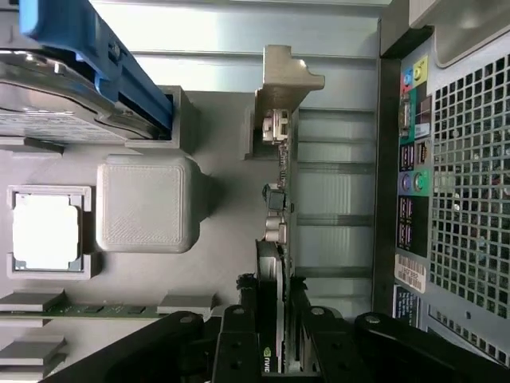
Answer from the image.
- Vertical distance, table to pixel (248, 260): 0.0 centimeters
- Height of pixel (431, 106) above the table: 5.3 centimeters
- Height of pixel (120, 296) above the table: 0.0 centimeters
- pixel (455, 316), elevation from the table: 7.8 centimeters
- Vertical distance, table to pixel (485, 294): 9.8 centimeters
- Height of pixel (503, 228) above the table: 10.6 centimeters
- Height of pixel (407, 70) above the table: 2.6 centimeters
